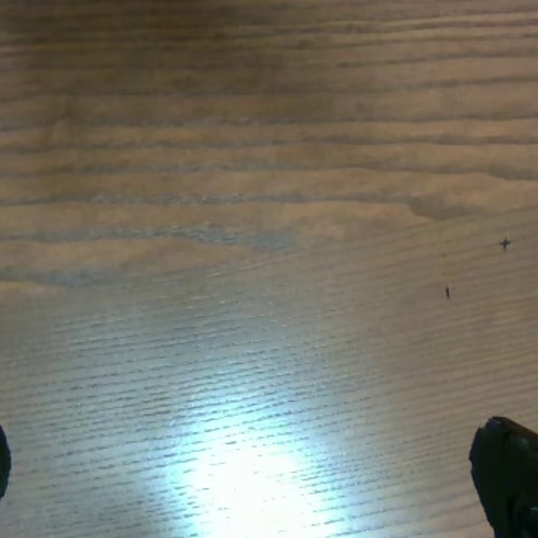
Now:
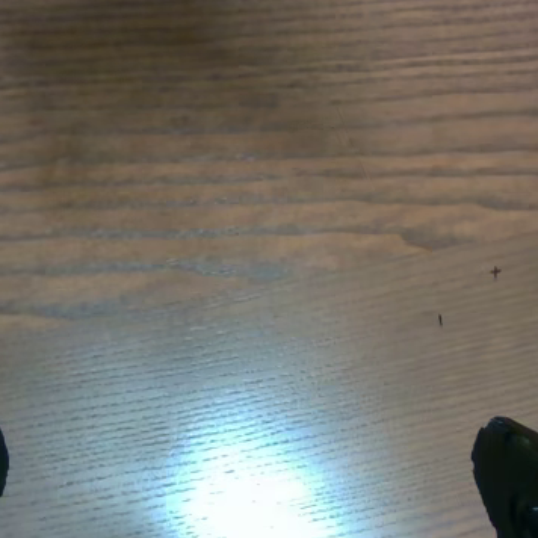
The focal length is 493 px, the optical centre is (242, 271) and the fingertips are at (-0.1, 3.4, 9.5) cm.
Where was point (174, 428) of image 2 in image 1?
[175, 398]
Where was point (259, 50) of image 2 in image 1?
[266, 9]
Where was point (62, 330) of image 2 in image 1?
[62, 297]
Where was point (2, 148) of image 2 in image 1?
out of view
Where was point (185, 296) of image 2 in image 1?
[187, 265]
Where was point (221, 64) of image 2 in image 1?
[226, 23]
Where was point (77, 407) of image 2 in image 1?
[77, 376]
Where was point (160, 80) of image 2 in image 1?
[163, 39]
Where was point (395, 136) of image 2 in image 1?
[404, 101]
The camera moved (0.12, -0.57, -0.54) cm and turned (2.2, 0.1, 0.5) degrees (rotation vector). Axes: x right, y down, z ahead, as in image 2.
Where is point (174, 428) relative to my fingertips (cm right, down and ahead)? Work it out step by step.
Same point in image 1: (175, 398)
Lens distortion: small
Without the rotation = (175, 398) rotated by (-2.2, -0.1, -0.5) degrees = (175, 419)
Shift in y = 419 − 428 = -9 px, too small to triangulate
Depth ≈ 23.3 cm
Right of the camera = (x − centre x) × depth ÷ focal length = (174 − 242) × 23.3 ÷ 493 = -3.2 cm
Down from the camera = (y − centre y) × depth ÷ focal length = (428 − 271) × 23.3 ÷ 493 = 7.4 cm
From the fingertips = (right, down, depth) − fingertips = (-3.2, 7.4, 23.3) − (-0.1, 3.4, 9.5) = (-3.1, 4.0, 13.8) cm
Between the fingers? no
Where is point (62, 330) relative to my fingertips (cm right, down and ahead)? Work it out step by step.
Same point in image 1: (62, 297)
Lens distortion: small
Without the rotation = (62, 297) rotated by (-2.2, -0.1, -0.5) degrees = (61, 318)
Shift in y = 318 − 330 = -12 px
Pixels from centre = 318 − 271 = 47 px
Depth = (focal length × move down − pixels from centre × move ahead) ÷ shift = (493 × (-0.57) − 47 × (-0.54)) ÷ (-12) = (-281.01 − (-25.38)) ÷ (-12) = -255.63 ÷ (-12) = 21.3 cm
Right of the camera = (x − centre x) × depth ÷ focal length = (62 − 242) × 21.3 ÷ 493 = -7.8 cm
Down from the camera = (y − centre y) × depth ÷ focal length = (330 − 271) × 21.3 ÷ 493 = 2.5 cm
From the fingertips = (right, down, depth) − fingertips = (-7.8, 2.5, 21.3) − (-0.1, 3.4, 9.5) = (-7.7, -0.9, 11.8) cm
Between the fingers? no
